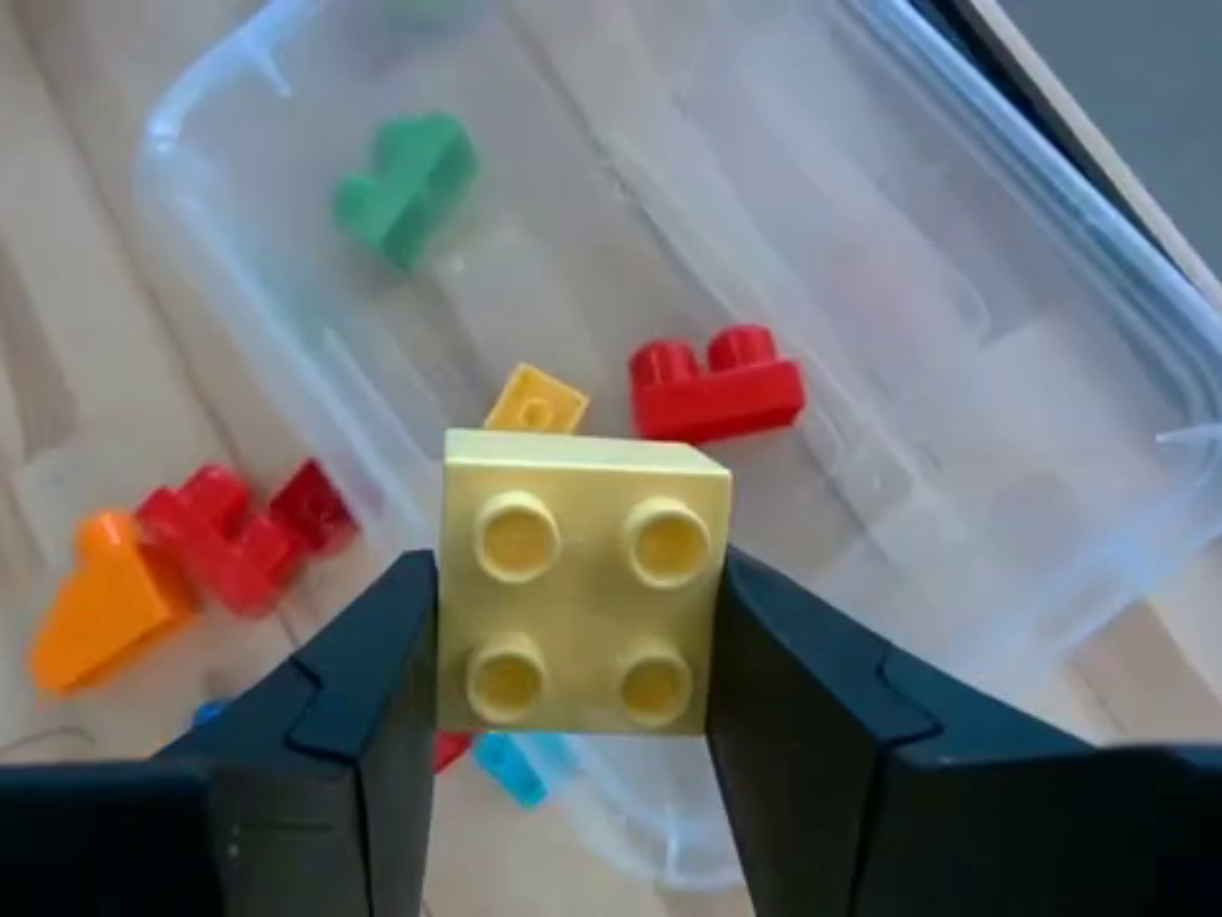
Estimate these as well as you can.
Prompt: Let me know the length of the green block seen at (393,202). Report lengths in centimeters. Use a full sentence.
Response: Measured end to end, the green block seen at (393,202) is approximately 6.3 cm.

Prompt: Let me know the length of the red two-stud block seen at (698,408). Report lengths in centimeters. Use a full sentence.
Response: Measured end to end, the red two-stud block seen at (698,408) is approximately 6.1 cm.

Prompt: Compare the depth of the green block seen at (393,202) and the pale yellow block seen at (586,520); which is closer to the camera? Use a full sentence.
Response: Looking at the green block seen at (393,202) and the pale yellow block seen at (586,520), the camera sits closer to the pale yellow block.

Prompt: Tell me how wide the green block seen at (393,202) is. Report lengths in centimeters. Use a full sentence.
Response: The physical width of the green block seen at (393,202) comes out to 4.0 cm.

